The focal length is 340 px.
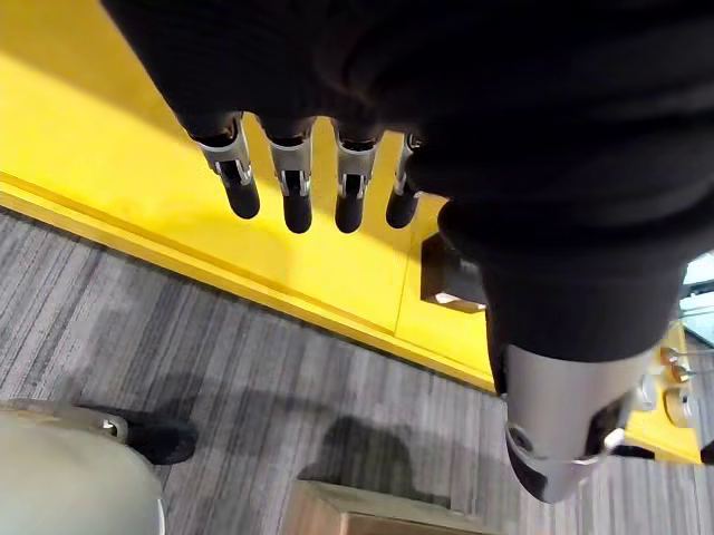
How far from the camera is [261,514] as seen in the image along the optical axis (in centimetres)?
55.0

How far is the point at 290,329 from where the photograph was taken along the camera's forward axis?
0.642m

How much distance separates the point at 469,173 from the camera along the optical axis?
0.202 ft

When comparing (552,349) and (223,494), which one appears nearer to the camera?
(552,349)

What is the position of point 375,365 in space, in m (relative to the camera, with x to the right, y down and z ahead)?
(0.023, 0.182, 0.709)

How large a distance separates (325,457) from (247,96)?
64.9cm

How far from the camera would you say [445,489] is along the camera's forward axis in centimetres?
71.4

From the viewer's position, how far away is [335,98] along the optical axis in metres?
0.075

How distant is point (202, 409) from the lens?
54.8 cm

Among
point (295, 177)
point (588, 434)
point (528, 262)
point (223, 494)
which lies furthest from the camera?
point (223, 494)

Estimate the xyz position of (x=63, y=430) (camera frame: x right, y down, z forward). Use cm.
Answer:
(-16.3, 8.3, 18.2)

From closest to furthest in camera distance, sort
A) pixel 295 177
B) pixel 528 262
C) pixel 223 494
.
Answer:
pixel 528 262, pixel 295 177, pixel 223 494

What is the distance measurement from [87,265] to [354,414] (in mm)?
519

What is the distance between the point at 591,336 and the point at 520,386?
29mm

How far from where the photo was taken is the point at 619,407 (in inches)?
3.38

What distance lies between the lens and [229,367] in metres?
0.579

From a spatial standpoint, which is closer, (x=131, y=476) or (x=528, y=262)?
(x=528, y=262)

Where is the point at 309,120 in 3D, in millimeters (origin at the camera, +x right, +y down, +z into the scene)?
(-17, -49, 105)

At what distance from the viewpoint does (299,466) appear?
59.1 cm

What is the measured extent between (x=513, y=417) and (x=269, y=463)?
1.892 feet

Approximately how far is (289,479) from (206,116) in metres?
0.629

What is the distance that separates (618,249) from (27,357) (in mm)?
674

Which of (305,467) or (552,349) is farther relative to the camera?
(305,467)
